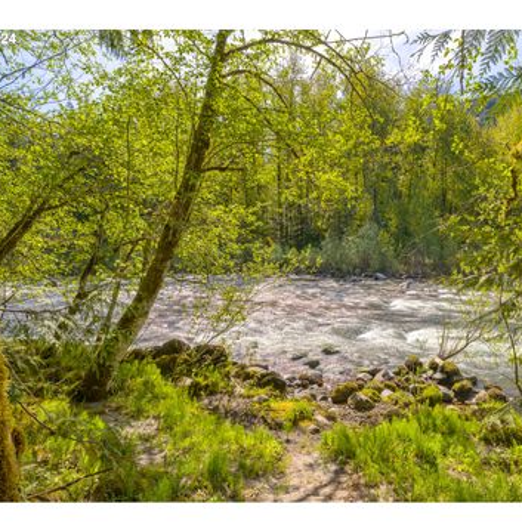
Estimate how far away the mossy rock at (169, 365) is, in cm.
525.4
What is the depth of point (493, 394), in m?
5.020
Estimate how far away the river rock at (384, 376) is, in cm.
571.5
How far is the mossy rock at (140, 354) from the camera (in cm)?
544.1
